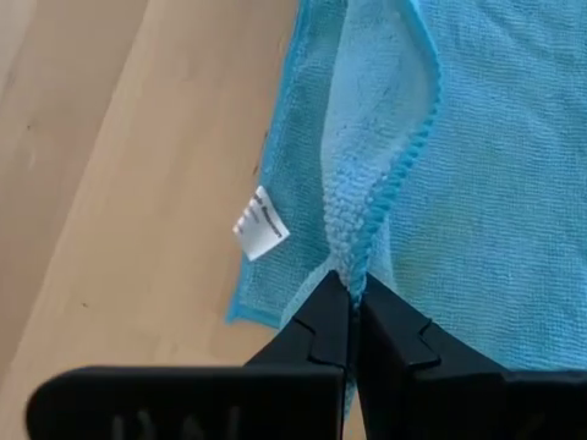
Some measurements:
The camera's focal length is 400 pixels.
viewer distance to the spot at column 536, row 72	17.4 centimeters
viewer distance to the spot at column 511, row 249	16.9 centimeters
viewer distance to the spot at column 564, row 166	17.1 centimeters
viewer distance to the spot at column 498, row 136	17.3 centimeters
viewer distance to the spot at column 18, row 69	19.0 centimeters
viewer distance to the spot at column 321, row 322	7.3 centimeters
